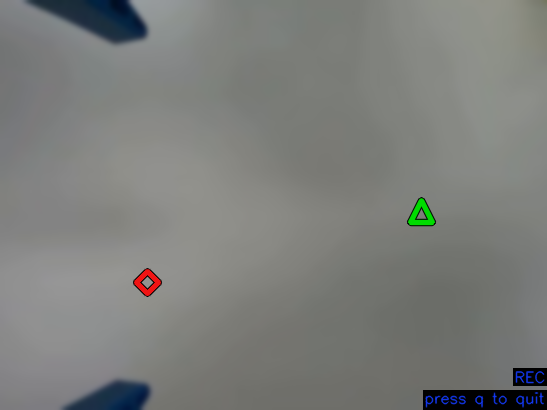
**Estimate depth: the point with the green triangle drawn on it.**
The point with the green triangle drawn on it sits 17.0 inches from the camera.

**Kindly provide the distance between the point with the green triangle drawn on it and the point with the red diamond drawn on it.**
The straight-line distance between the point with the green triangle drawn on it and the point with the red diamond drawn on it is 10.0 inches.

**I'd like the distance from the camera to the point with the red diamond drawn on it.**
Along the camera's viewing axis, the point with the red diamond drawn on it is 14.5 inches out.

